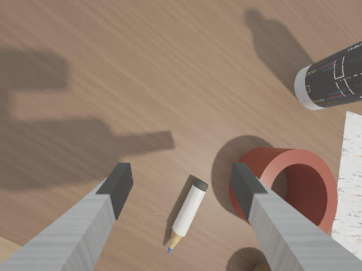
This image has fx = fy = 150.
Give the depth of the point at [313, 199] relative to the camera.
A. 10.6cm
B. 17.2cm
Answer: B
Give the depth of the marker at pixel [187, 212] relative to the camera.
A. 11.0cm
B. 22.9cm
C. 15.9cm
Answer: C
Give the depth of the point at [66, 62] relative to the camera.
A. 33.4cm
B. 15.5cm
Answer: B
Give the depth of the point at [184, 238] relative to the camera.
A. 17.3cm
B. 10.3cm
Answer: A
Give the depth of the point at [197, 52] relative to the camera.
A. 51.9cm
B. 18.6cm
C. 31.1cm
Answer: B
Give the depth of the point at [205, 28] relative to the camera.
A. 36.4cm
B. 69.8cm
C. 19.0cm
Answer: C
